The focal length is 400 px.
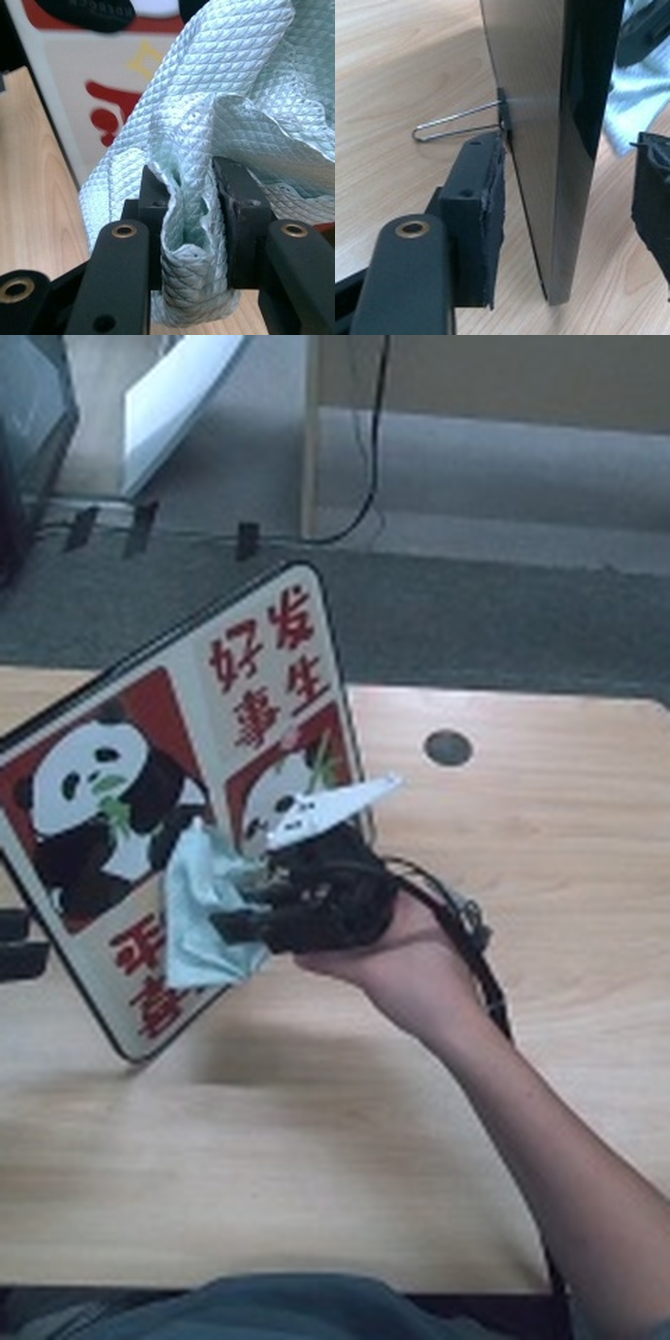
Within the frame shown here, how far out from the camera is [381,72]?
332 mm

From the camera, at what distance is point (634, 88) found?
19.6 cm

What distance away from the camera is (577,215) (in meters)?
0.12

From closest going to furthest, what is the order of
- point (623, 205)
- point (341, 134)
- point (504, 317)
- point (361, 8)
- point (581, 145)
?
point (581, 145), point (504, 317), point (341, 134), point (623, 205), point (361, 8)

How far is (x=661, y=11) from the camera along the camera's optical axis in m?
0.19

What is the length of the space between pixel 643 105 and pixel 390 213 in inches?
6.51

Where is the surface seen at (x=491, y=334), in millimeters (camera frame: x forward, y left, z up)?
(225, 6, -94)

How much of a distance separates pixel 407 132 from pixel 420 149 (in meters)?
0.02

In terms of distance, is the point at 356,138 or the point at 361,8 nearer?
the point at 356,138

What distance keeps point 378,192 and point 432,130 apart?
0.07m

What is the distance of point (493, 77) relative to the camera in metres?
0.36

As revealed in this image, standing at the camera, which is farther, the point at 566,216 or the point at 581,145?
the point at 566,216

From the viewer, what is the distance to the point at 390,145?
28.9cm

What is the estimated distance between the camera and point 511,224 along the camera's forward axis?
27.2 cm

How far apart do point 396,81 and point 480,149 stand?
0.25 m

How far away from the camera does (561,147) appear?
91mm

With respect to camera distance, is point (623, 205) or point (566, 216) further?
point (623, 205)

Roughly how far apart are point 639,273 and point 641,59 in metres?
0.15

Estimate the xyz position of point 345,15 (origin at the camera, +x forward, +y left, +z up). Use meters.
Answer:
(0.366, 0.142, 0.138)

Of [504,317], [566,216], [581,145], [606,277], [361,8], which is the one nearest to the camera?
[581,145]

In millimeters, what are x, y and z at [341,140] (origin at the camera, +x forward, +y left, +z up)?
(282, 111, 19)

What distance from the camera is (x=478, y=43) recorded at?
390 mm

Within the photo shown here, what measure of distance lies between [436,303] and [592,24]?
0.164 ft
